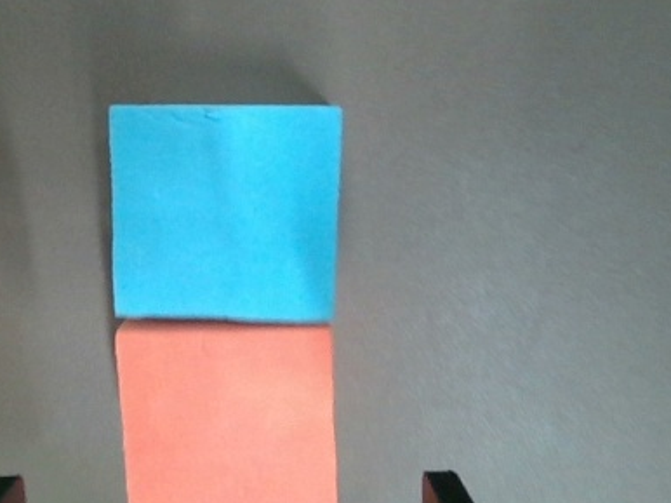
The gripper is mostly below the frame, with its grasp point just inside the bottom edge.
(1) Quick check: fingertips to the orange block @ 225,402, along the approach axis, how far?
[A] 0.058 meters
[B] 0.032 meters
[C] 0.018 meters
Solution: [B]
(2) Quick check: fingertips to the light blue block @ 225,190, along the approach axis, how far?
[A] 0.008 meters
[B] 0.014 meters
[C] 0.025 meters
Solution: [C]
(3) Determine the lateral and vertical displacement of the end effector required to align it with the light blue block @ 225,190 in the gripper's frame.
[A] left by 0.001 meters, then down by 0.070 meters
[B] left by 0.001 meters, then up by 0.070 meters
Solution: [B]
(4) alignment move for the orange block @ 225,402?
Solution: left by 0.002 meters, then up by 0.008 meters
